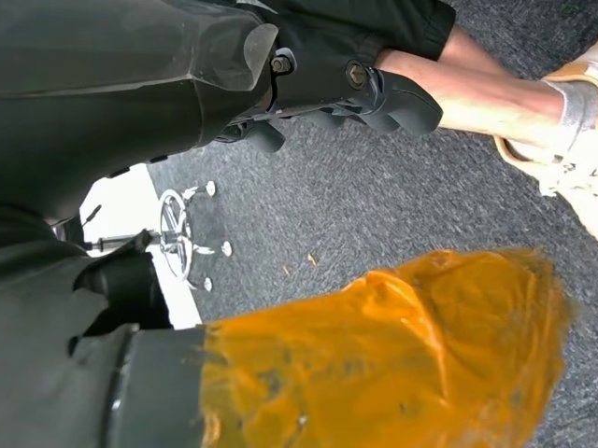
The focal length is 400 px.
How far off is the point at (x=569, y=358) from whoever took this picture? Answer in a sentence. It's roughly 450mm from the lens.
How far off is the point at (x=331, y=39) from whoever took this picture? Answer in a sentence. It's roughly 369mm from the lens.
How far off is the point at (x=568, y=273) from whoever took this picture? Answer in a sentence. It's roughly 447mm from the lens.
